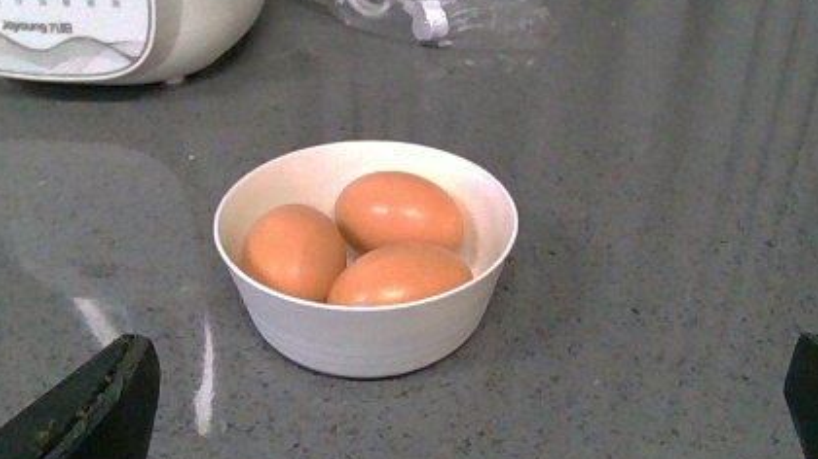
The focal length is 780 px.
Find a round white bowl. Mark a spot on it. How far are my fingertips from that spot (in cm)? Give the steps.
Where the fingertips would meet: pixel (455, 356), depth ≈ 10.0 cm
Round white bowl: pixel (330, 339), depth ≈ 27.2 cm
Ahead = object depth − fingertip depth = 27.2 − 10.0 = 17.2 cm
Right of the fingertips ≈ -3.1 cm
Down from the fingertips ≈ 3.2 cm
Distance = √(ahead² + right² + down²) = √(17.2² + (-3.1)² + 3.2²) = 17.8 cm
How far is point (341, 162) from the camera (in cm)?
34.6
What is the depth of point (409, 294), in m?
0.271
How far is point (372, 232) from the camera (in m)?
0.320
